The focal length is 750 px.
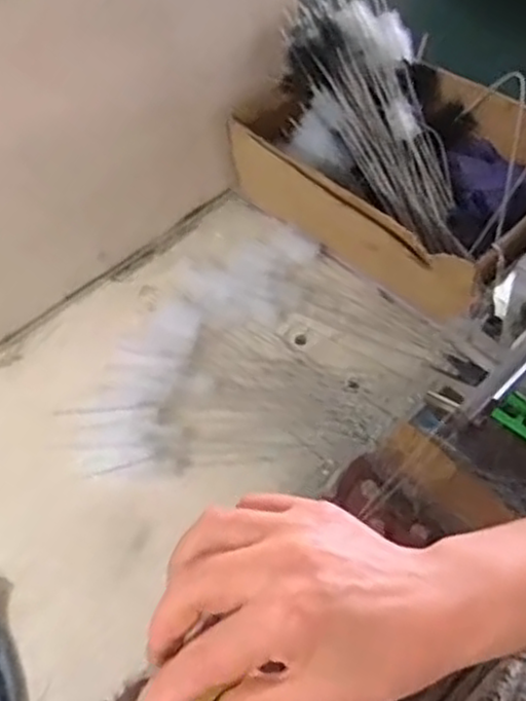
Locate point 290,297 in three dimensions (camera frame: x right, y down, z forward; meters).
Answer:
(0.024, -0.048, 0.647)

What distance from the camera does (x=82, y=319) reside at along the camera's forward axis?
2.180 feet

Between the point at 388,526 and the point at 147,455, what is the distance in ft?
0.630

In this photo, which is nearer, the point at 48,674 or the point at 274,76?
the point at 48,674

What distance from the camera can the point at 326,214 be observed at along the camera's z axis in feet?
2.069

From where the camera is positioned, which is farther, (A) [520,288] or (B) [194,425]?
(B) [194,425]

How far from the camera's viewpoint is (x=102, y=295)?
0.687 meters

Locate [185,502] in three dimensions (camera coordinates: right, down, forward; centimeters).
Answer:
(-5.4, 10.6, 55.6)

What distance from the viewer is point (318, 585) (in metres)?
0.302

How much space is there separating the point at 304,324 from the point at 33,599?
28.8cm

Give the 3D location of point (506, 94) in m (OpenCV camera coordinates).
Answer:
(0.220, -0.231, 0.644)

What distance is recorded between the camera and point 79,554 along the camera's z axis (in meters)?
0.555

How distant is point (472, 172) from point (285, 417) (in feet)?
0.923

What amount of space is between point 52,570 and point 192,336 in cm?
20.0

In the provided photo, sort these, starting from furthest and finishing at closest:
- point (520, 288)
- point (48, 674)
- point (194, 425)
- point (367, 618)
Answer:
1. point (194, 425)
2. point (48, 674)
3. point (520, 288)
4. point (367, 618)

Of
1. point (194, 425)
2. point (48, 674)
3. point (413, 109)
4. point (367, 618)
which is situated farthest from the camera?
point (413, 109)

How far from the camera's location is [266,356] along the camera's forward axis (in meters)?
0.627

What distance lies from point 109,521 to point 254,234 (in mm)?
287

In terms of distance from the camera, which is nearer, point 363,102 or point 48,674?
point 48,674

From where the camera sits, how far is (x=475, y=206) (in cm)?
65.3

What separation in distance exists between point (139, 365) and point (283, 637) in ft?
1.150

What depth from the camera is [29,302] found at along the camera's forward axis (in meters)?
0.661

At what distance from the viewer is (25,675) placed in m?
0.511
